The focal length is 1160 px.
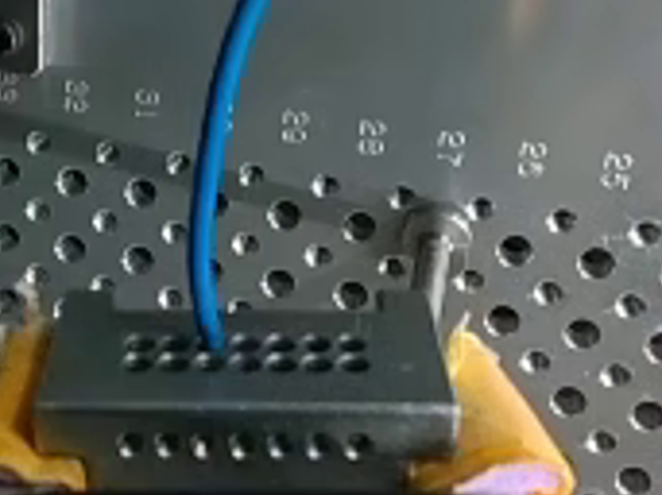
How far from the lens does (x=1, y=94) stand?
30.9cm

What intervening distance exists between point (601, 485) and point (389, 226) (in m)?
0.092

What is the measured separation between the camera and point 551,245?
302 millimetres

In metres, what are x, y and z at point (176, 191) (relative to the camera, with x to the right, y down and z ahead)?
(-0.042, -0.015, 0.312)

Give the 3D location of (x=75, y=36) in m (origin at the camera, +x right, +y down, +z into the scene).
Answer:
(-0.067, -0.055, 0.300)

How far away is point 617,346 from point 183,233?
0.384 feet

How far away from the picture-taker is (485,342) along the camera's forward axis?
0.314m

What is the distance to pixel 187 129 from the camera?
30.4cm

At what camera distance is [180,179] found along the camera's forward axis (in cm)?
31.0

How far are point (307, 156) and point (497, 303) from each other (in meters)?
0.063

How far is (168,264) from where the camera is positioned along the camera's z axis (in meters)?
0.320

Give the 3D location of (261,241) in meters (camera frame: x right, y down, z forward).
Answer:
(-0.019, -0.002, 0.314)

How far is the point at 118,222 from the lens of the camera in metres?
0.318

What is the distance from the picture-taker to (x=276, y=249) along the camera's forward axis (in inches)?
12.34

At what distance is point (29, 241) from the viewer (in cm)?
32.4
